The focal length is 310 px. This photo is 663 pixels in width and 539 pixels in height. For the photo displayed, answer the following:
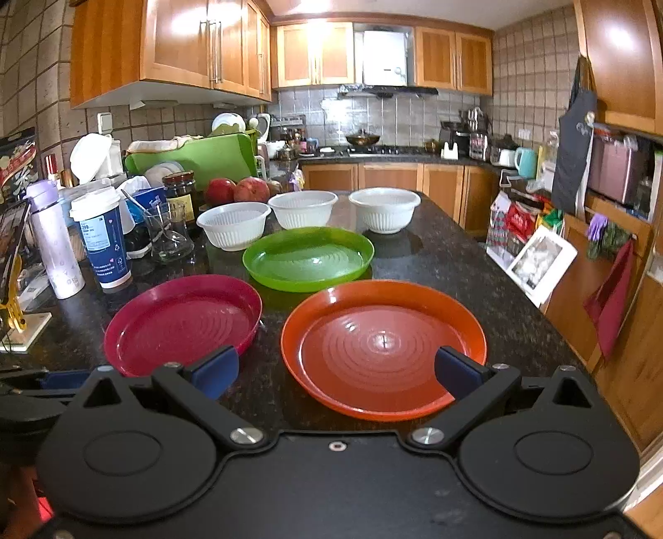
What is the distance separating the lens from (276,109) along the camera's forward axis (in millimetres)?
2873

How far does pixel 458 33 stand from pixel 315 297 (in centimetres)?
317.6

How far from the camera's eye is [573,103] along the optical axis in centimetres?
106.9

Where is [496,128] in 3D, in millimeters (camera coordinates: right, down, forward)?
(1545, -1423, 2549)

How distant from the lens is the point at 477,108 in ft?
8.557

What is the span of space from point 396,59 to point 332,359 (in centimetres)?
297.8

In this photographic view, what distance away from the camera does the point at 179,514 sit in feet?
0.108

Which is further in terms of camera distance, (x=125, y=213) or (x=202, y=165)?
(x=202, y=165)

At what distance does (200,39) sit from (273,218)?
3.451ft

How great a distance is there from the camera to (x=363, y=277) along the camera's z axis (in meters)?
0.412

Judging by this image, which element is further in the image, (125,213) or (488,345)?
(125,213)

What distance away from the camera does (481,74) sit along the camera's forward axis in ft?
7.724

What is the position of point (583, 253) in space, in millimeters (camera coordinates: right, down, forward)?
(1265, -99, 1245)

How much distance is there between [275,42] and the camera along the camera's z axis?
2247mm

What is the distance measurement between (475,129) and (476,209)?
832 mm

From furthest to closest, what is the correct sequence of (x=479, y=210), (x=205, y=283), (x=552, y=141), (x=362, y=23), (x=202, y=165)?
(x=479, y=210) → (x=362, y=23) → (x=552, y=141) → (x=202, y=165) → (x=205, y=283)

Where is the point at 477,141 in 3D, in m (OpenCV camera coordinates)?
(1.269, -1.202, 2.474)

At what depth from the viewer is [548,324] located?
30.2cm

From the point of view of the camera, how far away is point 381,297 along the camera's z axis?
35.0 centimetres

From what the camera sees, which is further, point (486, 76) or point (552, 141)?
point (486, 76)

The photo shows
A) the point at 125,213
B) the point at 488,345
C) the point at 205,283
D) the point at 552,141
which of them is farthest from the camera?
the point at 552,141

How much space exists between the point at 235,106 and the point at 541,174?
2.480 meters

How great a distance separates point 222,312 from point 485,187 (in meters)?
2.909
